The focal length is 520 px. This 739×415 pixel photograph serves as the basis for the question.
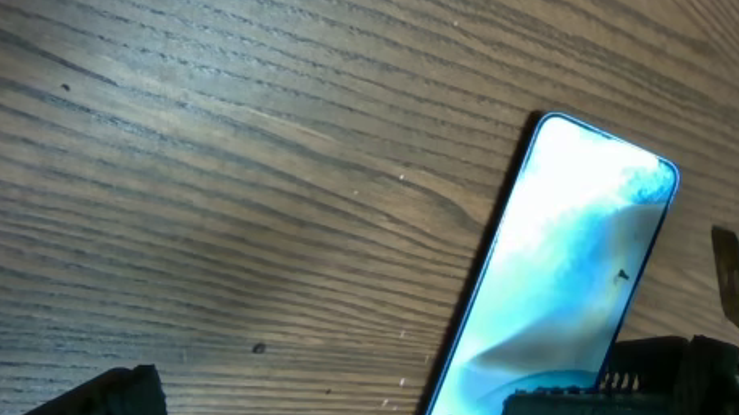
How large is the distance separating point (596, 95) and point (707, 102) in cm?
10.0

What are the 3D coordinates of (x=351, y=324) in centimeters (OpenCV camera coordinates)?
(-0.6, 4.4, 19.6)

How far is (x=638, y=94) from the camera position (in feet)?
0.821

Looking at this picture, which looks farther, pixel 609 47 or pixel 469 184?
pixel 609 47

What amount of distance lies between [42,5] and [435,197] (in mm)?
134

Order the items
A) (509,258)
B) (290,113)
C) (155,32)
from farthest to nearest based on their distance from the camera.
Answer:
(509,258)
(290,113)
(155,32)

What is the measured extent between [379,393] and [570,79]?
15.6cm

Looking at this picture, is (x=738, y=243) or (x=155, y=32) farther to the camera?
(x=738, y=243)

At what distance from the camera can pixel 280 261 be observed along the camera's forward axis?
0.575 ft

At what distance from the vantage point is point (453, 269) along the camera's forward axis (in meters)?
0.215

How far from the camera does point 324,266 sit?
18.4 centimetres

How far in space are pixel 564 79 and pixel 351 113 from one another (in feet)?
0.342

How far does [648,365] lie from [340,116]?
197 millimetres

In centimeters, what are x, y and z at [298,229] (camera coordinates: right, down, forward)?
(-2.3, 0.7, 17.6)

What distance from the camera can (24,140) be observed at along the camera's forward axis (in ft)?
0.436

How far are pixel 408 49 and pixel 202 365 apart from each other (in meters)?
0.125

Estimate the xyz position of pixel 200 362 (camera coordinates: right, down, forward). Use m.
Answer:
(-0.054, 0.050, 0.170)

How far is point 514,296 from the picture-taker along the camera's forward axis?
0.727ft

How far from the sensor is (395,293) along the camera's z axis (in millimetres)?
203

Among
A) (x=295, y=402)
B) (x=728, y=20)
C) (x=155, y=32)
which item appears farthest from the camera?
(x=728, y=20)

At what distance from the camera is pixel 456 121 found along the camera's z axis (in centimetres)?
19.8

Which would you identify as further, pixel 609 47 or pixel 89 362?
pixel 609 47

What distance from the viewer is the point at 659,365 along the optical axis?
24.6 centimetres
